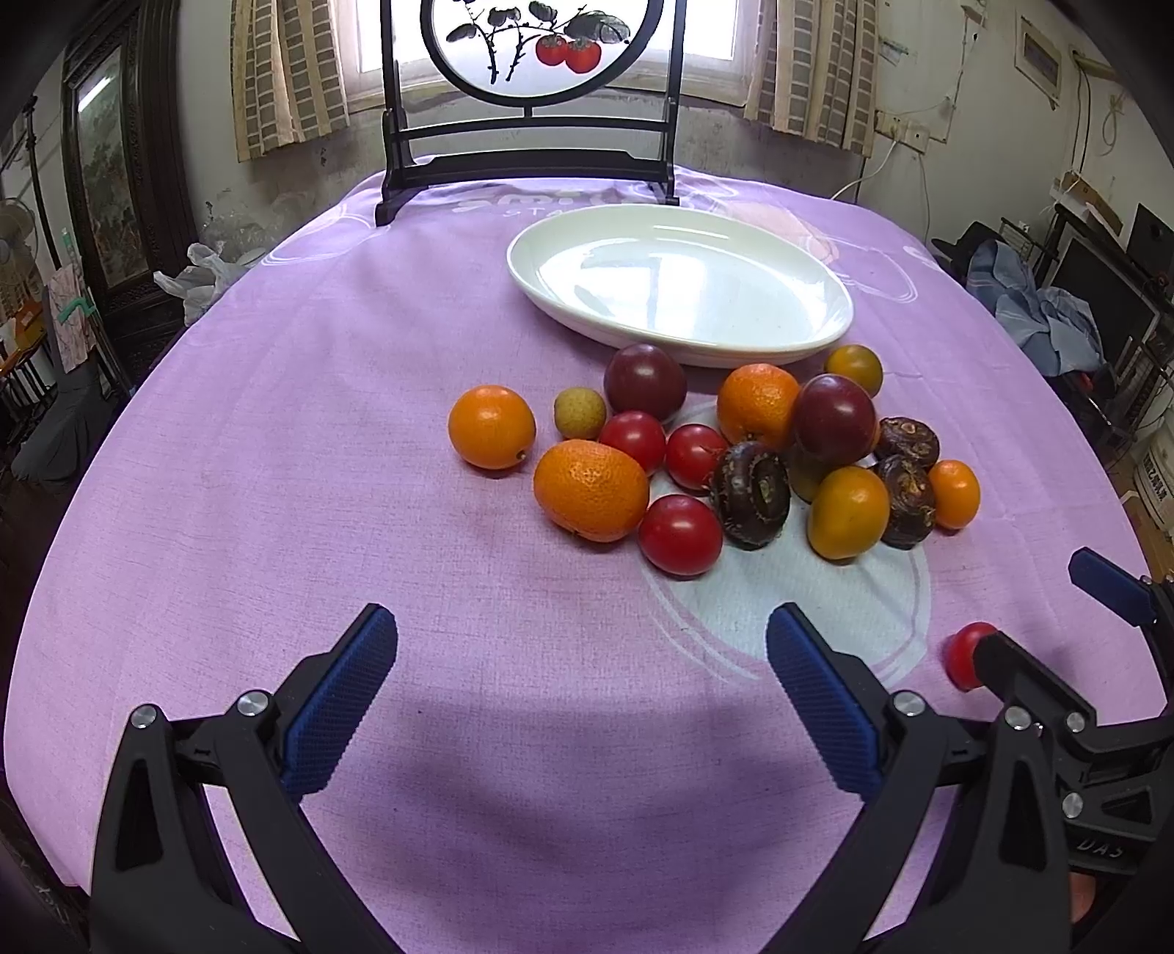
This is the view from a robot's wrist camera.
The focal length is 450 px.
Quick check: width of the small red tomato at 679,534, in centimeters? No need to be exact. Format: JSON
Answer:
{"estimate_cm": 3}
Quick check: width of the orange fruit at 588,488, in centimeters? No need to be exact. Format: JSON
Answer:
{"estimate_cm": 4}
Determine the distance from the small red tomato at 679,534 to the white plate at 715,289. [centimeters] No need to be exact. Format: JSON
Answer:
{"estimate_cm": 24}
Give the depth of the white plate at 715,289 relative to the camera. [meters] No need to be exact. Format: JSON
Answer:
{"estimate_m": 0.31}
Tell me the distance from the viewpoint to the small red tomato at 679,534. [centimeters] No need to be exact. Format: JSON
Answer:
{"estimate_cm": 16}
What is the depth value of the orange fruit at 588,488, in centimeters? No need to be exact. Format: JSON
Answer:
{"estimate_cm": 16}
